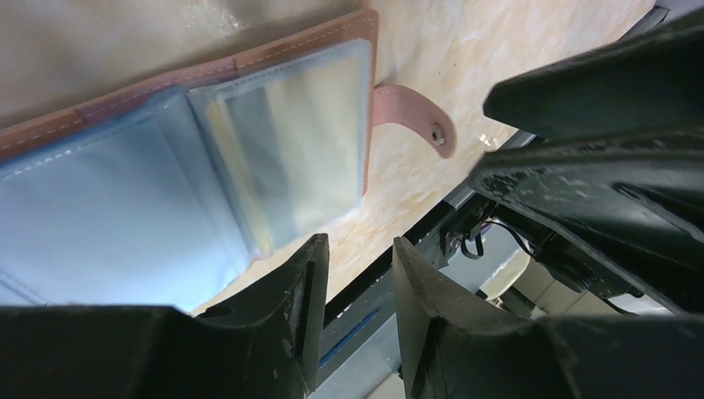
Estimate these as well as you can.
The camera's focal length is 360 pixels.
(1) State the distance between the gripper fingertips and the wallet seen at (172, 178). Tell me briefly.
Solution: Around 7.4 cm, I'd say.
